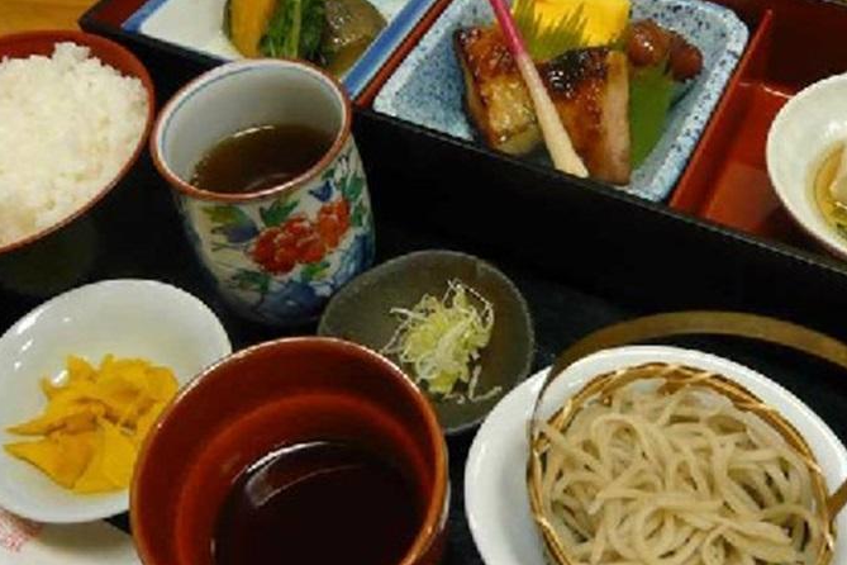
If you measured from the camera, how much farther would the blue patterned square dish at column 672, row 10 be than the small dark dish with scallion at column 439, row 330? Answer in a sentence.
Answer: The depth of the blue patterned square dish at column 672, row 10 exceeds that of the small dark dish with scallion at column 439, row 330 by 3.4 in.
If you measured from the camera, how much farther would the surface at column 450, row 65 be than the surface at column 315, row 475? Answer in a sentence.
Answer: The depth of the surface at column 450, row 65 exceeds that of the surface at column 315, row 475 by 5.1 in.
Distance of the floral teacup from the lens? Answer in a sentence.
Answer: The camera is separated from the floral teacup by 21.2 in.
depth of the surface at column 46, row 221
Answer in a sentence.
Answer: The surface at column 46, row 221 sits 23.5 in from the camera.
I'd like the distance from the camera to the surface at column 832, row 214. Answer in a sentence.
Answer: The surface at column 832, row 214 sits 24.3 in from the camera.
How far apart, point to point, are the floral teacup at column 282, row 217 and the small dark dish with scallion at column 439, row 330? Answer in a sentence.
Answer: The real-world distance between the floral teacup at column 282, row 217 and the small dark dish with scallion at column 439, row 330 is approximately 2.7 in.
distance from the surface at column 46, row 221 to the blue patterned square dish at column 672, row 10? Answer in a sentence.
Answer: As the crow flies, the surface at column 46, row 221 to the blue patterned square dish at column 672, row 10 is 9.9 in.
